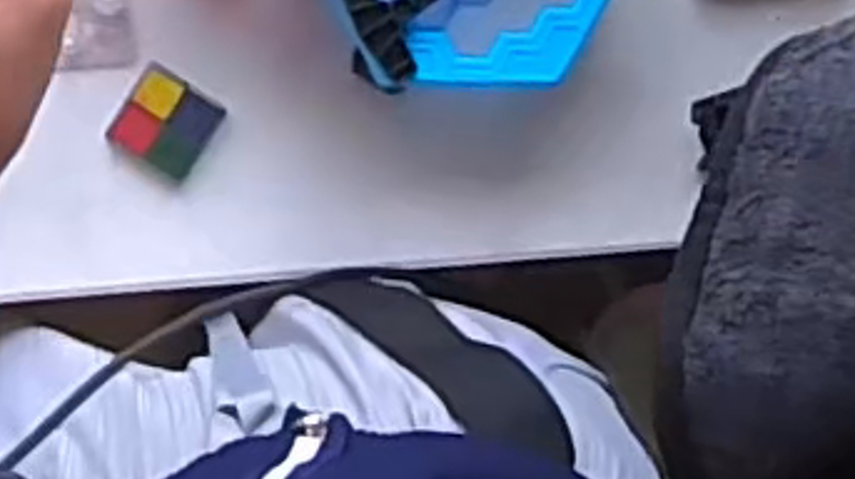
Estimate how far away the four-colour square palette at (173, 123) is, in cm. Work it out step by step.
Endpoints: (187, 81), (135, 162)
Physical size ~ 4.1 cm
Size in pixels = sqrt((187 - 135)**2 + (162 - 81)**2) = 96 px
Focal length ~ 1380 px
Depth = focal length * physical size / size in pixels = 1380 * 4.1 / 96 = 58.9 cm
